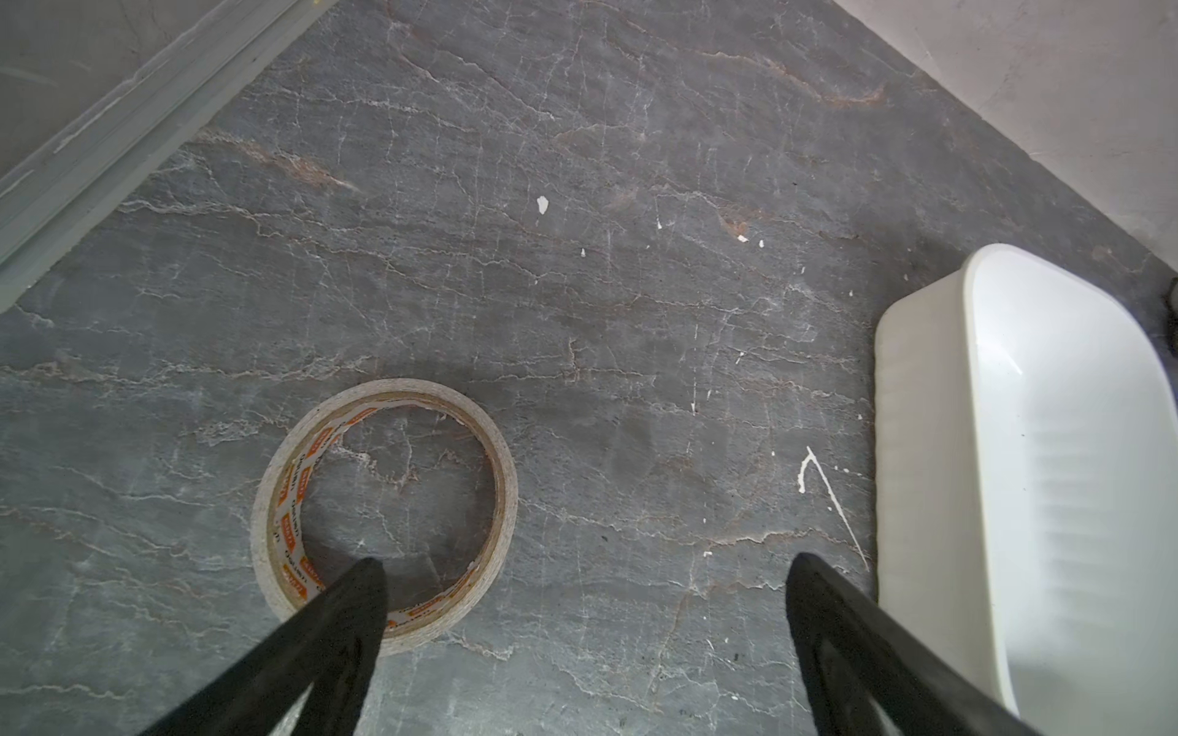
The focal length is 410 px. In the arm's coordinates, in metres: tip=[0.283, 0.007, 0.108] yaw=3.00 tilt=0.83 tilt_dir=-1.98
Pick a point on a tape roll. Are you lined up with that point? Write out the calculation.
Tape roll: at (394, 387)
Spot straight below the gripper: (525, 549)
Gap right in the picture ≈ -0.059 m
Gap up in the picture ≈ 0.059 m
Picture right, in the arm's axes = (cos(yaw), sin(yaw)) = (cos(3.00), sin(3.00)) = (-0.990, 0.141)
Picture up, in the arm's axes = (-sin(yaw), cos(yaw)) = (-0.141, -0.990)
Move = gap right × picture right + gap up × picture up = -0.059 × (-0.990, 0.141) + 0.059 × (-0.141, -0.990) = (0.050, -0.067) m
Target = tip + move = (0.283, 0.007) + (0.050, -0.067) = (0.333, -0.060) m
Length of the move = √(0.050² + (-0.067)²) = 0.084 m
Lined up (within 0.02 m)? 0.084 ≥ 0.02, so no
